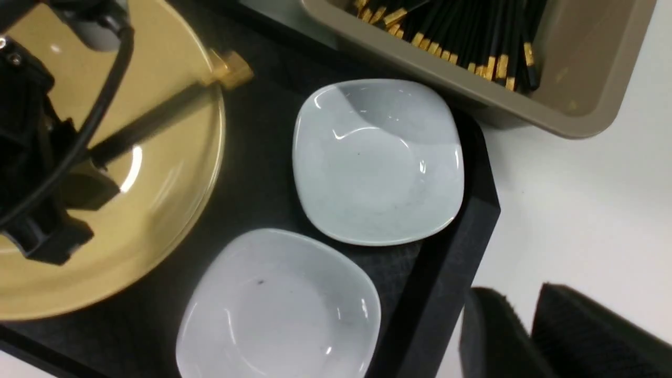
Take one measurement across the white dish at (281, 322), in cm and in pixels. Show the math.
Physical size ≈ 12.8 cm
Edges: (189, 303), (379, 303)
Size in pixels = 379 - 189 = 190 px
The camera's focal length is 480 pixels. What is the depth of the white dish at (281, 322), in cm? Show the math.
Depth = focal length · physical size / size in pixels = 480 · 12.8 / 190 = 32.3 cm
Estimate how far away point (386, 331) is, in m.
0.354
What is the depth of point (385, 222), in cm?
34.9
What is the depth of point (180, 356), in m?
0.310
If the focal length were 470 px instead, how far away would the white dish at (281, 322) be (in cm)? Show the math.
Depth = focal length · physical size / size in pixels = 470 · 12.8 / 190 = 31.7 cm
